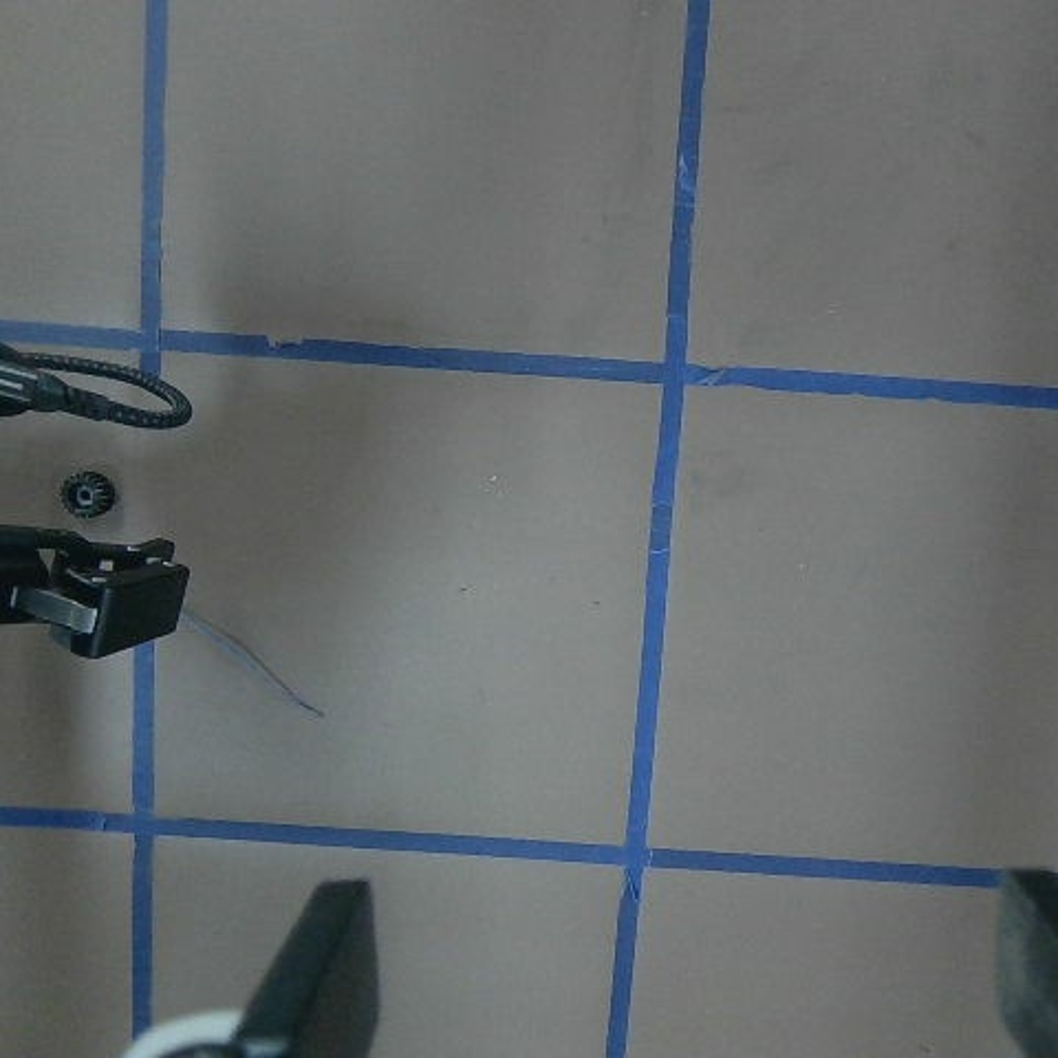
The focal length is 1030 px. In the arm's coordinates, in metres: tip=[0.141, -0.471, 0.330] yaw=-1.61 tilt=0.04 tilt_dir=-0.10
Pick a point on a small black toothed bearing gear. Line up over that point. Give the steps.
Small black toothed bearing gear: pixel (87, 494)
Spot straight below the gripper: (629, 601)
Error right in the picture ~ -0.254 m
Error up in the picture ~ 0.056 m
Picture right, in the arm's axes = (cos(yaw), sin(yaw)) = (cos(-1.61), sin(-1.61)) = (-0.039, -0.999)
Picture up, in the arm's axes = (-sin(yaw), cos(yaw)) = (0.999, -0.039)
Move = error right * picture right + error up * picture up = -0.254 * (-0.039, -0.999) + 0.056 * (0.999, -0.039) = (0.066, 0.252) m
Target = tip + move = (0.141, -0.471) + (0.066, 0.252) = (0.207, -0.219) m
Length of the move = sqrt(0.066**2 + 0.252**2) = 0.260 m
Already lined up (within 0.02 m)? 0.260 >= 0.02, so no
